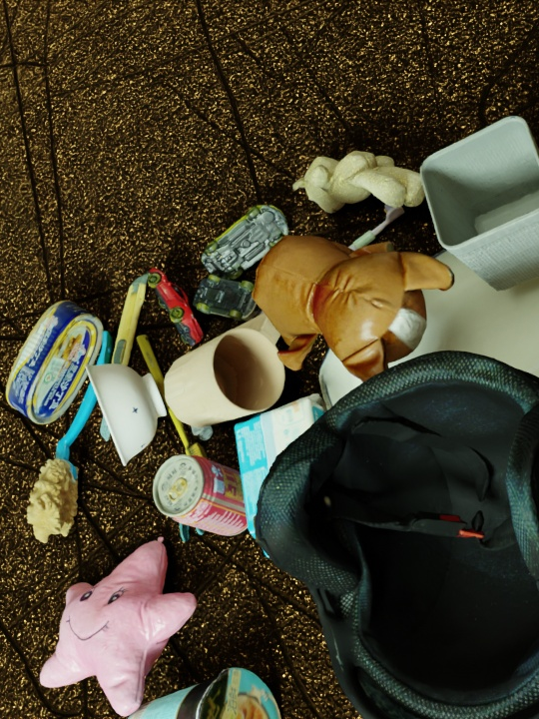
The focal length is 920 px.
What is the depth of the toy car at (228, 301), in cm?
99.2
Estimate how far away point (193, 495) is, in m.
0.86
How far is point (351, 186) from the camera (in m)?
0.88
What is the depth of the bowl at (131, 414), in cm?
99.8
